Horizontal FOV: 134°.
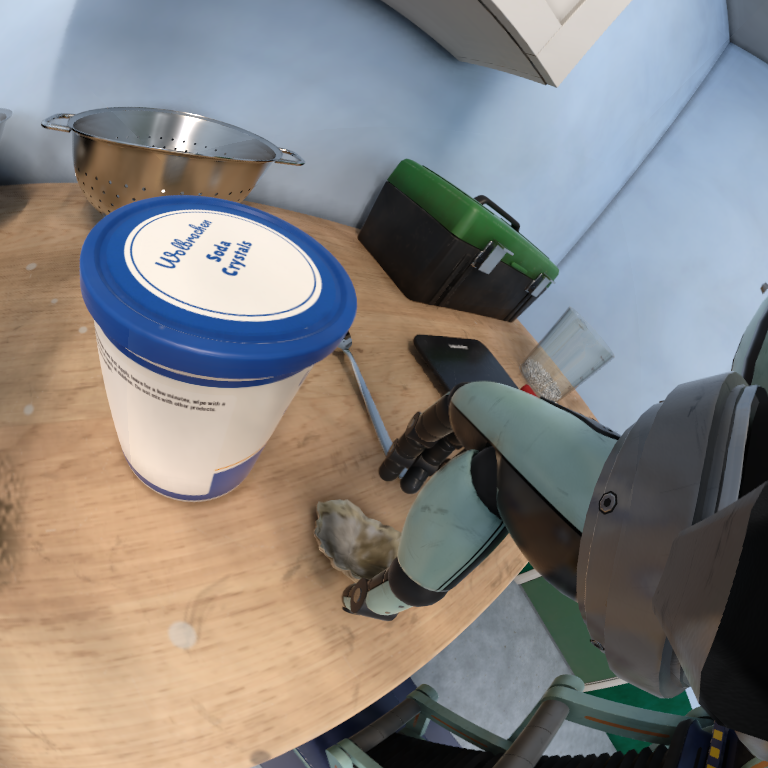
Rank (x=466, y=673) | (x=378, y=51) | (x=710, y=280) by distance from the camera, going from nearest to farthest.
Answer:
(x=378, y=51) < (x=710, y=280) < (x=466, y=673)

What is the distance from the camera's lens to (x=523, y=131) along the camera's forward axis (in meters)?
0.551

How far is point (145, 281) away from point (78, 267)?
253mm

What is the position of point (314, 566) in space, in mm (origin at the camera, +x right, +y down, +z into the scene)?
(-41, 107, 169)

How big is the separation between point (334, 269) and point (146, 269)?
0.080 m

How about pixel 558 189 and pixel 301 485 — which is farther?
pixel 558 189

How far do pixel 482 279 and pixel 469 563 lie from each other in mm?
516

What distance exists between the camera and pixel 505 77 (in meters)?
0.415

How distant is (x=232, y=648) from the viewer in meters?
0.113

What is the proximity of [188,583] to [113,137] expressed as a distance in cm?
45.0

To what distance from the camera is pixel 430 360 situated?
361mm

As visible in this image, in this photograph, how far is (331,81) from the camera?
34.1 centimetres

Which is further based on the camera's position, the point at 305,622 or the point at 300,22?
the point at 300,22

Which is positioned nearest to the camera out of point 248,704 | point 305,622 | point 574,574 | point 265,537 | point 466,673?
point 574,574

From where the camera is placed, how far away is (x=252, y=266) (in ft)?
0.353

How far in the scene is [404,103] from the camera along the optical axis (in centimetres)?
41.9

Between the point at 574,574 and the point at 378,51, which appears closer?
the point at 574,574

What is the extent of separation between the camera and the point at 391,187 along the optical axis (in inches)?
19.01

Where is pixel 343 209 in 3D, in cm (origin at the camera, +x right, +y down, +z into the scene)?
(-7.8, -33.5, 56.4)

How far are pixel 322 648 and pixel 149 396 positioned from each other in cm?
15.4

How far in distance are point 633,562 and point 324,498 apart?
0.639ft

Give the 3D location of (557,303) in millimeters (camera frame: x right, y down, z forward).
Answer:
(701, -325, 1169)

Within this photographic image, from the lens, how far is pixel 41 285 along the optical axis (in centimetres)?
15.8
